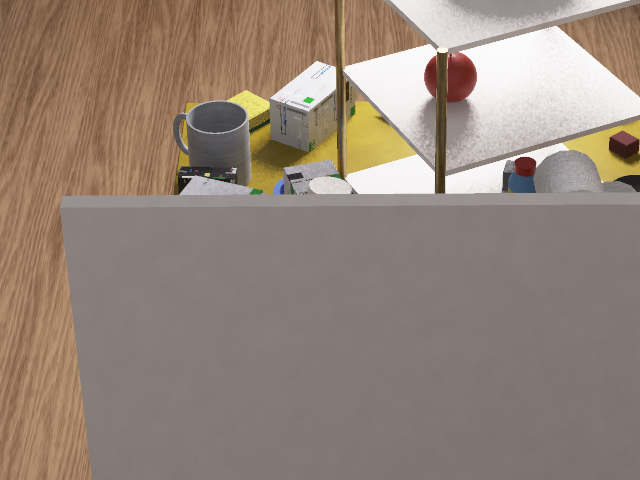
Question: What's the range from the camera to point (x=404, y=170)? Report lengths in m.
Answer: 2.89 metres

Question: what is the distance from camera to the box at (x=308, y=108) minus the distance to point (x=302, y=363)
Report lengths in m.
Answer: 0.90 metres

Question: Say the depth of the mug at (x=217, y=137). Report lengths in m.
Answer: 2.80 metres

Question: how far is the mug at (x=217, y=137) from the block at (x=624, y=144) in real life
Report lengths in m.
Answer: 0.59 metres

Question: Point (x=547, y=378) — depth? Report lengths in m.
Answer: 2.01 metres

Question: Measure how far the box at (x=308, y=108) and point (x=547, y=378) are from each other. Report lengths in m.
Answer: 0.98 metres

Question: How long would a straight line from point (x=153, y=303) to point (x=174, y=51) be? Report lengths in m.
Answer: 2.63 metres

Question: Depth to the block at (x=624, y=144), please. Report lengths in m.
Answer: 2.90 metres

